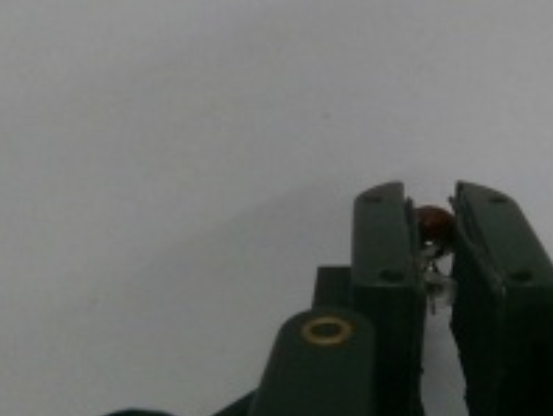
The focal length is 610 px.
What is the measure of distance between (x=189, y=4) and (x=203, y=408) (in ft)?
0.324

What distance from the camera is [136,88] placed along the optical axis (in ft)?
0.495

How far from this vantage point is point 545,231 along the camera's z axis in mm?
125

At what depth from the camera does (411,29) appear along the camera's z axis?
149mm

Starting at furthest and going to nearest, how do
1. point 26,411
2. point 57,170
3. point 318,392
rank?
1. point 57,170
2. point 26,411
3. point 318,392

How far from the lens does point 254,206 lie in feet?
0.445

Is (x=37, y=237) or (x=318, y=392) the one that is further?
(x=37, y=237)

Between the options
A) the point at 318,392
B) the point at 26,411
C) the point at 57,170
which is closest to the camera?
the point at 318,392

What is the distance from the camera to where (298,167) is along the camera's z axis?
13.8 cm

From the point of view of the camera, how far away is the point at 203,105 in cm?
14.7

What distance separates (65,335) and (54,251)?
19 mm

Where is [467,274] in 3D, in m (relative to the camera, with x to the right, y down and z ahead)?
(0.028, 0.010, 0.086)

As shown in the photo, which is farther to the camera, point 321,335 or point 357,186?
point 357,186

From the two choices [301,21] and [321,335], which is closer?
[321,335]

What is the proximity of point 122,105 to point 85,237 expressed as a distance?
0.033 m

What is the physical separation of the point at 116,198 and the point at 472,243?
0.083 metres

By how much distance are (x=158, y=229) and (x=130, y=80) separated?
40mm

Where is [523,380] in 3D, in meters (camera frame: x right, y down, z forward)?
(0.031, 0.022, 0.074)

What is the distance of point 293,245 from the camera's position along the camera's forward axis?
0.131 metres

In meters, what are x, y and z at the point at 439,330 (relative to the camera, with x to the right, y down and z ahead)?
(0.028, 0.021, 0.100)

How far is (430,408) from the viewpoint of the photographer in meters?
0.114

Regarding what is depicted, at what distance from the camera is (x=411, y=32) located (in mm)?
149

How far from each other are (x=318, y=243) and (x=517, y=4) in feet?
0.270
